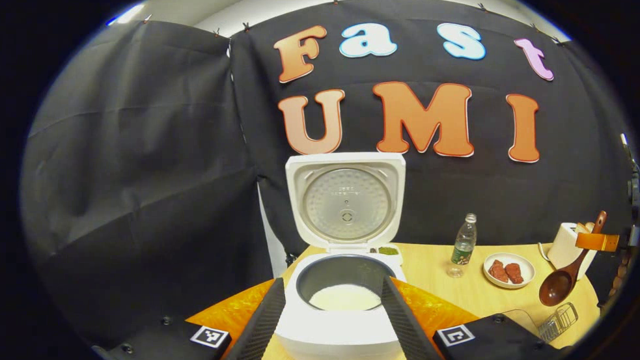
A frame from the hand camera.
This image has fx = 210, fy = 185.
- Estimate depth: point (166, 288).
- Close to 50.1 centimetres.
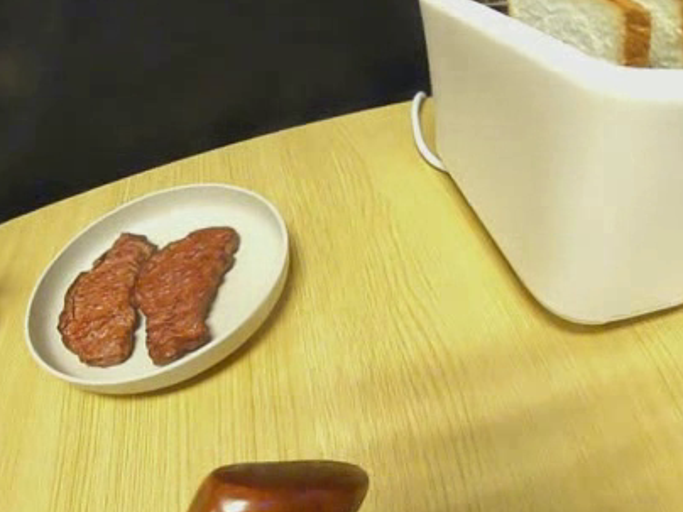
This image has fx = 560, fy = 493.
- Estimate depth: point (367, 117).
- Close to 54.3 centimetres.
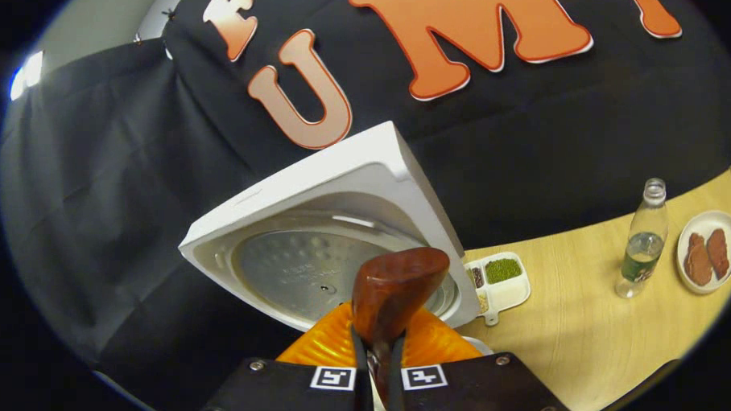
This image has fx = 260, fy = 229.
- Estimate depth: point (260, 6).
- Close to 43.7 centimetres.
